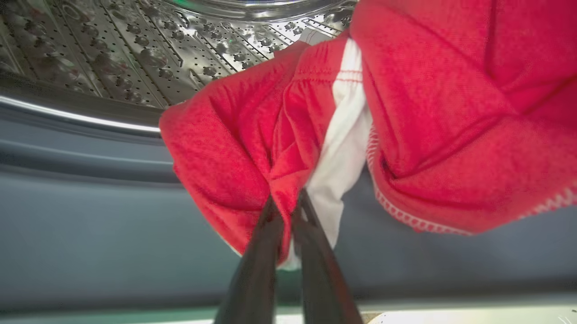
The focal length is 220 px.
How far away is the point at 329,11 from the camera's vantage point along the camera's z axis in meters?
0.274
